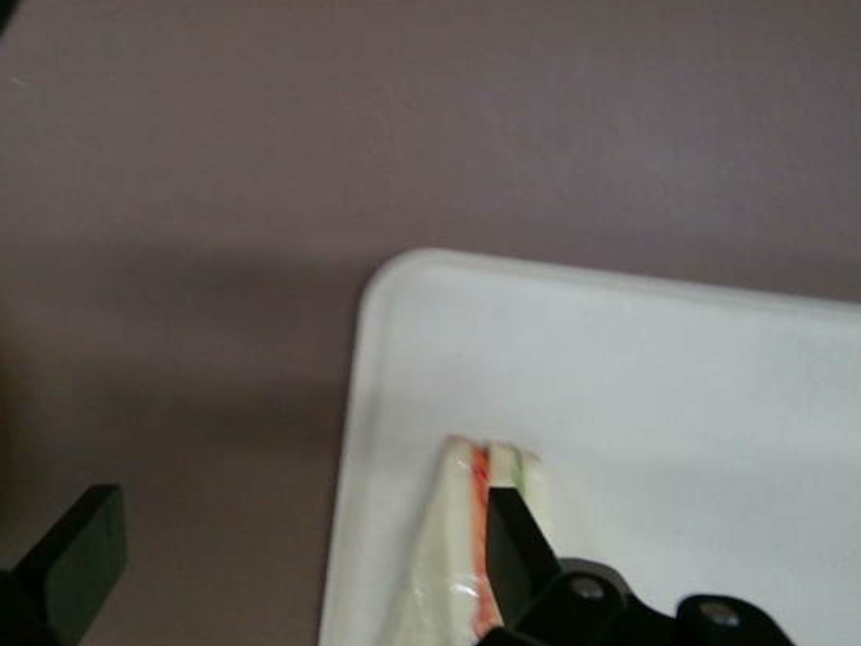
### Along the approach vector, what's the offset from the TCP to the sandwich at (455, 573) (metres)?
about 0.130 m

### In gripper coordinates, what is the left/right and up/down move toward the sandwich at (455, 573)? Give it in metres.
right 0.063 m, down 0.111 m

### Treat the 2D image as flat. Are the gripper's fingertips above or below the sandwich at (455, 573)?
above

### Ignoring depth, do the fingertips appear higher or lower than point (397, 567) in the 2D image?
higher

